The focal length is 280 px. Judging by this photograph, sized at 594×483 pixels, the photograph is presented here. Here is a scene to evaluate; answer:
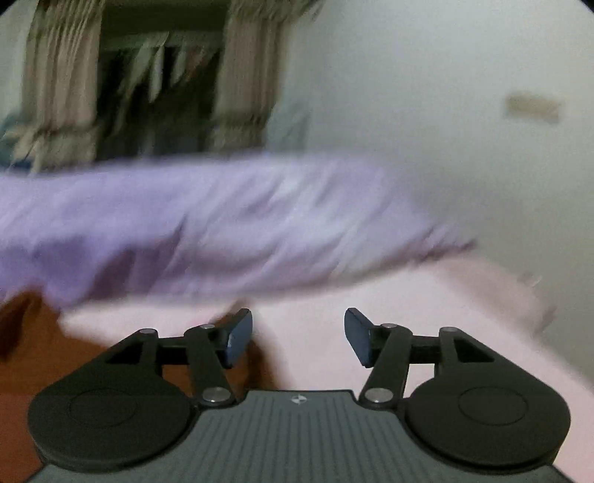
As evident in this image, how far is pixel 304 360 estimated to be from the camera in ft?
0.775

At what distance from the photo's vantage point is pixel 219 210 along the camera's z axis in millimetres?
427

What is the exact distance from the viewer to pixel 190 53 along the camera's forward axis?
2103 mm

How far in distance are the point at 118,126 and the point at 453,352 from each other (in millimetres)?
3264

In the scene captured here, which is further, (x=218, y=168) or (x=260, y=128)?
(x=260, y=128)

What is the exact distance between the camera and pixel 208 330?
0.305ft

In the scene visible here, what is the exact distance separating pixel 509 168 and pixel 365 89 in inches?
37.41

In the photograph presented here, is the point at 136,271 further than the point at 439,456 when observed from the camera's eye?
Yes

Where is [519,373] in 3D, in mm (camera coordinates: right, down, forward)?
(59, 34, 52)

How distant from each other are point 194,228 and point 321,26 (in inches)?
82.78

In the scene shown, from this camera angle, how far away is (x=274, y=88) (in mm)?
2097

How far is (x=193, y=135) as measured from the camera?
2.865 m

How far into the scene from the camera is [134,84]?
1.982m

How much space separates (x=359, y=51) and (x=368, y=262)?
5.139ft

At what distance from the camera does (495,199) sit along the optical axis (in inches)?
33.53

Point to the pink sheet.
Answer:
[426,316]

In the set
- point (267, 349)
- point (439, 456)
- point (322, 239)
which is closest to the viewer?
point (439, 456)

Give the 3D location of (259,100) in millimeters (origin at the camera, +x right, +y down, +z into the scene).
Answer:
(-355, -1249, 2074)
